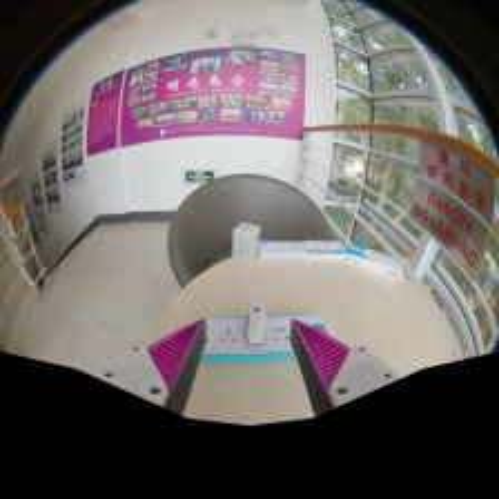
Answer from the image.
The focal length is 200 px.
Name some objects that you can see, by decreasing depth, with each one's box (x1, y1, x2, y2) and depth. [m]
- green exit sign: [185, 172, 214, 183]; 2.070 m
- gray chair: [169, 174, 332, 287]; 0.931 m
- small white box: [305, 241, 348, 261]; 0.439 m
- small white box: [261, 241, 307, 261]; 0.430 m
- long white blue box: [261, 241, 348, 261]; 0.430 m
- small white box: [348, 243, 403, 281]; 0.418 m
- small white box: [232, 223, 261, 265]; 0.380 m
- white power strip: [203, 314, 334, 354]; 0.231 m
- white plug adapter: [247, 303, 265, 345]; 0.208 m

